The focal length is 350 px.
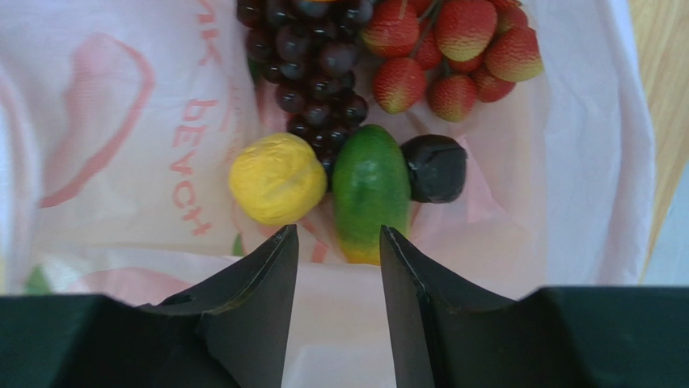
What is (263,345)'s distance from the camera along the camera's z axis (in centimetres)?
8.4

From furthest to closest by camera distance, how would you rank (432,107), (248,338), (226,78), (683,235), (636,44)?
(683,235)
(636,44)
(432,107)
(226,78)
(248,338)

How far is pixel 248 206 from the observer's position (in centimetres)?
21.3

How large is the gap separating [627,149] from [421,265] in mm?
413

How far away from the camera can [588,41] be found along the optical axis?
0.328 meters

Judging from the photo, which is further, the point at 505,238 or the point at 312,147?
the point at 505,238

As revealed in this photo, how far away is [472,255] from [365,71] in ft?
0.696

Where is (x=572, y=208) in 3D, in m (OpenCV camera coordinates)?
(0.253, 0.019, 0.377)

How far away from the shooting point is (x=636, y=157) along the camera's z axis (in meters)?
0.387

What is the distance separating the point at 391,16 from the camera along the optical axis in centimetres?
21.1

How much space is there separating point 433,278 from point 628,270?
0.482 metres

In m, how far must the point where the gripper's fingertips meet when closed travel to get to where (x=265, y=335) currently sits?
0.068

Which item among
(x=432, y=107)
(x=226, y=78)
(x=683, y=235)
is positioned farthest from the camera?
(x=683, y=235)

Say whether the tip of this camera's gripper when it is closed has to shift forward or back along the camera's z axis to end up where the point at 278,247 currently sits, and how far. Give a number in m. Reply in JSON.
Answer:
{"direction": "back", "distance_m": 0.036}

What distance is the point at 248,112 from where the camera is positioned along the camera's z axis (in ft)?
0.781

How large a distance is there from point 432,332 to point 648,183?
482 millimetres

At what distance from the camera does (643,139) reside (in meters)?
0.382

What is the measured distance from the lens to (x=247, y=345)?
71 mm

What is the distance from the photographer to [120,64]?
0.669 feet

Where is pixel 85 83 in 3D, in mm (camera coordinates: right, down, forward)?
(-148, -63, 200)

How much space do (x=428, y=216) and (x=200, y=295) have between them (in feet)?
0.889

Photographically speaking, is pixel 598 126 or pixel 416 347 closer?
pixel 416 347

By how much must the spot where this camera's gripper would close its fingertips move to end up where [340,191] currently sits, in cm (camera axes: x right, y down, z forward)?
(0.1, -1.8, 8.1)

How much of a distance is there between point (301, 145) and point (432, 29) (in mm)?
120

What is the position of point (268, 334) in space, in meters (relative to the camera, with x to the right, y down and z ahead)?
(-0.019, 0.037, 0.091)

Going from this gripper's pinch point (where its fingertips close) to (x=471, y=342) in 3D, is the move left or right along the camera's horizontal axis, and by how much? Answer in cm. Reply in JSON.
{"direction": "right", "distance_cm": 2.0}

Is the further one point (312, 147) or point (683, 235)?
point (683, 235)
